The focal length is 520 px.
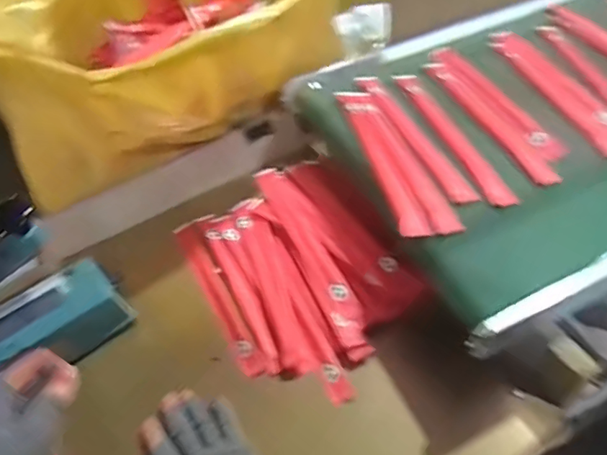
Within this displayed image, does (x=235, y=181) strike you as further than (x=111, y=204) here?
Yes

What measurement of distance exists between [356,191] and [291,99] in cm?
15.7

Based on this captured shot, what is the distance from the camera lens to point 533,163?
0.55 m

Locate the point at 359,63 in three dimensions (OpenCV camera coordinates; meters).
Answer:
(0.076, -0.221, 0.701)

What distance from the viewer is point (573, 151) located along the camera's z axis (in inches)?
21.97

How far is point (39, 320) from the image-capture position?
54.9 centimetres

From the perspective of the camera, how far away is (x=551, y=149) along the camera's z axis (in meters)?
0.56

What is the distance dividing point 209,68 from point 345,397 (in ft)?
1.24

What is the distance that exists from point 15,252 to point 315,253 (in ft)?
1.00

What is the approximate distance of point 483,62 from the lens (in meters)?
0.66

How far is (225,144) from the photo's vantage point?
70.4cm

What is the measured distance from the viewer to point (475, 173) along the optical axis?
55.0 cm

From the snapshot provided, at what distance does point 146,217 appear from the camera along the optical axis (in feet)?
2.35

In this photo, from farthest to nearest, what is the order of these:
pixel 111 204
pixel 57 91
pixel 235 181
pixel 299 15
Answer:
pixel 235 181, pixel 111 204, pixel 299 15, pixel 57 91

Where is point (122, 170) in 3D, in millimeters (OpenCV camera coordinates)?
(-224, -70, 660)

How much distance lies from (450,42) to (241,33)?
31.3cm

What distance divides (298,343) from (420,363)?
152 millimetres

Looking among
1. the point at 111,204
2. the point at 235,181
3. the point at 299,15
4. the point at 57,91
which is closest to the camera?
the point at 57,91

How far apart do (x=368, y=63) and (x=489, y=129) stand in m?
0.20

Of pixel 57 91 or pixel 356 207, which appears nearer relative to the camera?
pixel 57 91

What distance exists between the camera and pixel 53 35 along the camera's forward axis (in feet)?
2.04

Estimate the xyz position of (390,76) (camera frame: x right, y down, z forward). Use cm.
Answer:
(11.2, -19.4, 66.8)

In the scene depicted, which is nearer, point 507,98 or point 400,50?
point 507,98
